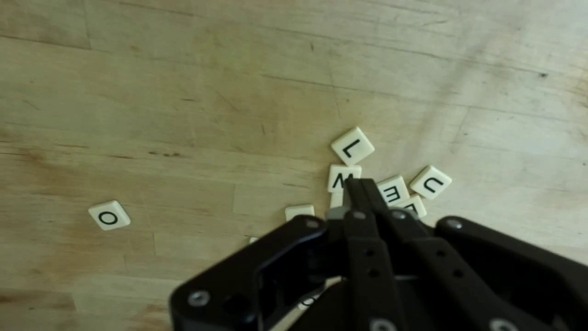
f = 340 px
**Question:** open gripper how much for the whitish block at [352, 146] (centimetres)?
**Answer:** About 1.9 cm.

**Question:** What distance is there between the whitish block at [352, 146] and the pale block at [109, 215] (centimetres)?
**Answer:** Around 15.7 cm, point to point.

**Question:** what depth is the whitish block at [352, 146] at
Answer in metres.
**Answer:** Close to 0.194 m.

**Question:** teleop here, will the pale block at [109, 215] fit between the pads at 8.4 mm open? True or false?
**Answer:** False

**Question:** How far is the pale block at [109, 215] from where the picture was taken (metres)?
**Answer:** 0.212 m, roughly.

